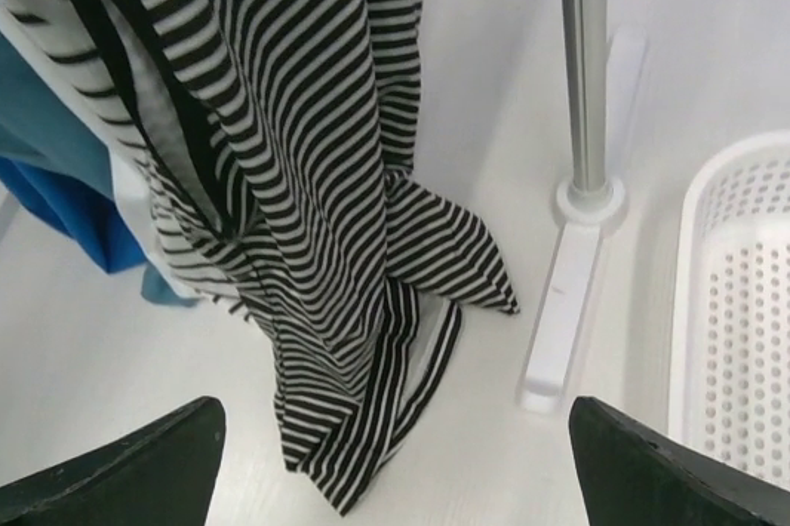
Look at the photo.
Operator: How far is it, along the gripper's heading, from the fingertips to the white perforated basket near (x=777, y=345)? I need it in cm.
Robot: 18.2
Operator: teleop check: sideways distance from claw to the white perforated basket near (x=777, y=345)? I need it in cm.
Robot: 27.5 to the right
